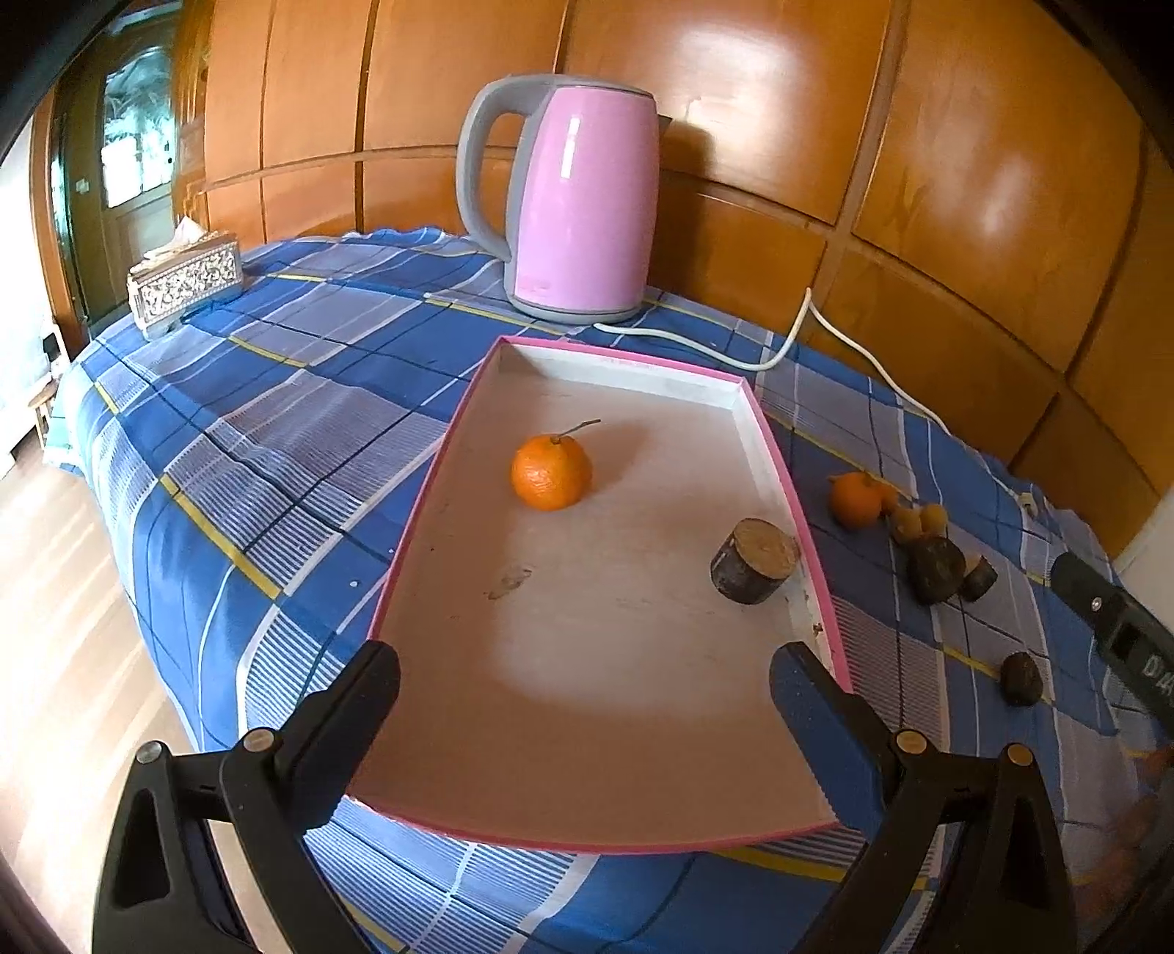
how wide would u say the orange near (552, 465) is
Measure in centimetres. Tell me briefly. About 3.9 cm across.
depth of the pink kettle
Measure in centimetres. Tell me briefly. Depth: 31.9 cm.
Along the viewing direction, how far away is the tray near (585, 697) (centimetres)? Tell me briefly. Maybe 16.6 cm.
